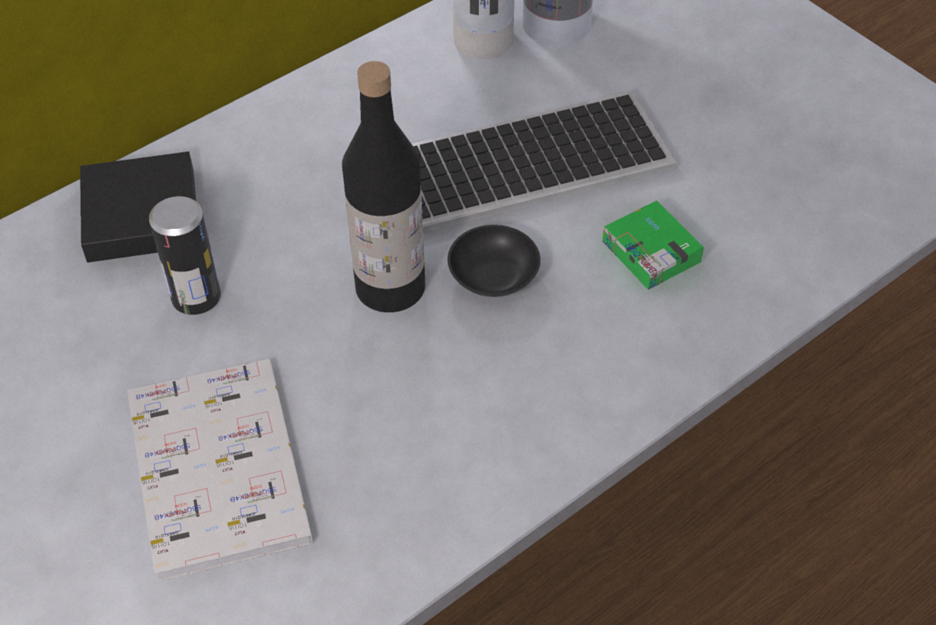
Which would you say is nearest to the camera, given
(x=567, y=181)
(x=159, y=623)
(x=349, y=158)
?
(x=159, y=623)

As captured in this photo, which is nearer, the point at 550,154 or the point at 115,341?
the point at 115,341

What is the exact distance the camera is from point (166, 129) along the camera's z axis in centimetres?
197.5

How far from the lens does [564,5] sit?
165.9 centimetres

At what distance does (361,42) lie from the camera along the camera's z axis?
1714mm

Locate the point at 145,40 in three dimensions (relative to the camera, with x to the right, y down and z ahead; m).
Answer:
(-0.441, -0.371, 1.847)

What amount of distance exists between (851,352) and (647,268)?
3.510 ft

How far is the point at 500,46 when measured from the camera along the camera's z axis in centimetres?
168.6

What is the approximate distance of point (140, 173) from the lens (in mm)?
1527

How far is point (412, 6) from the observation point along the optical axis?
215.3 cm

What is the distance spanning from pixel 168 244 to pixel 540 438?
16.40 inches

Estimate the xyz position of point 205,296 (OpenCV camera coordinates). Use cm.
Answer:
(-27.5, -1.6, 141.7)

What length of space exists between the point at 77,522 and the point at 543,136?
0.681 m

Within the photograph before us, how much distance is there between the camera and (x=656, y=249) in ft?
4.782

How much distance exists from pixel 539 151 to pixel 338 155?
0.236 meters

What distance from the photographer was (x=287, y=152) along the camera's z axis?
1.591 m

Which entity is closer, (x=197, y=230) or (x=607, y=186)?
(x=197, y=230)

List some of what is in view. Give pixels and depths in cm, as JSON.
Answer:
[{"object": "bowl", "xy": [493, 260], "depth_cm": 147.9}, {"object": "book", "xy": [216, 470], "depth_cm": 129.6}]
